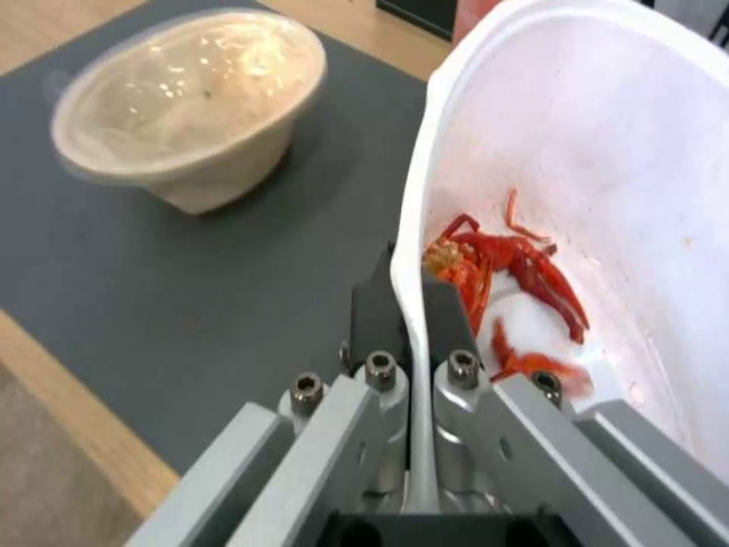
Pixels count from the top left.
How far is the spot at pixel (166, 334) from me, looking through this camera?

26 cm

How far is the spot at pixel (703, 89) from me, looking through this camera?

17 cm

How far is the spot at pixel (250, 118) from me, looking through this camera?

34 cm

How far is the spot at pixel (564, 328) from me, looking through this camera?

22 cm

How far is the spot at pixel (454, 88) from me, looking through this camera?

14 cm

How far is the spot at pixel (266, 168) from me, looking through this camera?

31 cm

